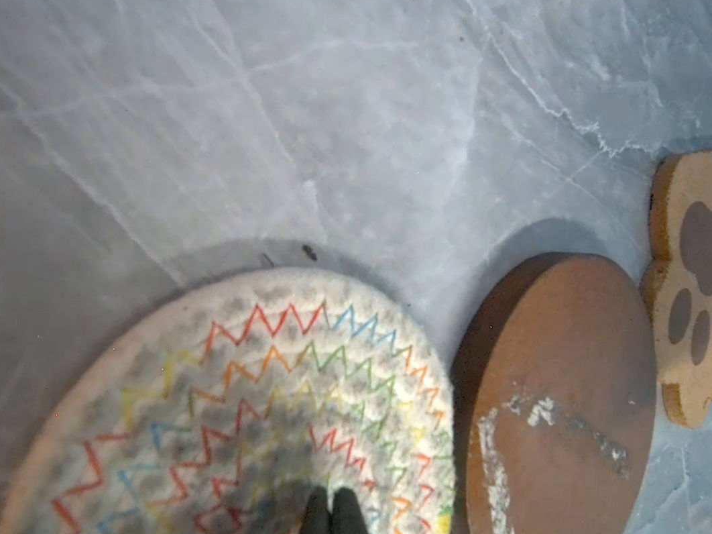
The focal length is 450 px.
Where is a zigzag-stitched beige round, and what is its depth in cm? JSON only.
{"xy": [229, 420], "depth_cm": 9.0}
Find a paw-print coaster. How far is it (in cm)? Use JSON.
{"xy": [702, 281], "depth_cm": 20.9}
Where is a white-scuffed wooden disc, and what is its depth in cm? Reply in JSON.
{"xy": [562, 420], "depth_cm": 14.3}
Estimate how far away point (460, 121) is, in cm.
12.9
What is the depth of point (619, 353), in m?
0.161
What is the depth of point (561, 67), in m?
0.154
